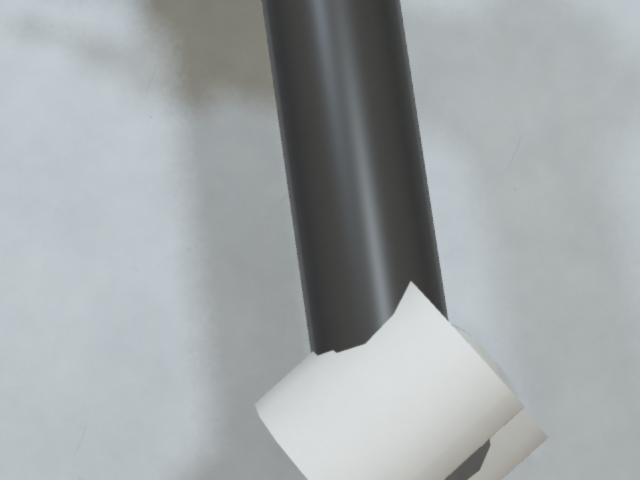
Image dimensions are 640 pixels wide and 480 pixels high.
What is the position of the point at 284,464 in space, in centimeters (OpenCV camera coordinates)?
(-2.4, 15.1, 105.3)

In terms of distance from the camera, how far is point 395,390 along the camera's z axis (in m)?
0.659

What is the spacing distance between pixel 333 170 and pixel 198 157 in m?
0.376

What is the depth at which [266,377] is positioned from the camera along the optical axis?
1052 millimetres

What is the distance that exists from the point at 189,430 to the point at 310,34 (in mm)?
430

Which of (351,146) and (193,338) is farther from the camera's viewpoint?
(193,338)

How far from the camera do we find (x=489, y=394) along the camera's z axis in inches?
26.18

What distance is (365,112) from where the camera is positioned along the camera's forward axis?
2.247ft

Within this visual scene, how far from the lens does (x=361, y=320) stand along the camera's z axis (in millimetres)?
674

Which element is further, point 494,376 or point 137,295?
point 137,295

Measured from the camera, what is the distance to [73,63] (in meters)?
1.046

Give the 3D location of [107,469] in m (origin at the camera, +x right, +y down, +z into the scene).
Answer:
(-0.143, 0.155, 1.053)

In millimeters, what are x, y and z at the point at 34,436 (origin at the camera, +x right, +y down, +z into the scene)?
(-192, 132, 1053)

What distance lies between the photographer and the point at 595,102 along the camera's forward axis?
1047 mm

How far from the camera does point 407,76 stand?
707 millimetres

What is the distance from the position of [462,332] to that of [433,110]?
15.1 cm

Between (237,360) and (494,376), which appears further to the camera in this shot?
(237,360)

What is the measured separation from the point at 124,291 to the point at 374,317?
0.407m

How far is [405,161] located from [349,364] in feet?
0.308

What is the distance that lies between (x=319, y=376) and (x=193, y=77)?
0.416 meters

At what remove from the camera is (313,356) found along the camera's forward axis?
2.273ft
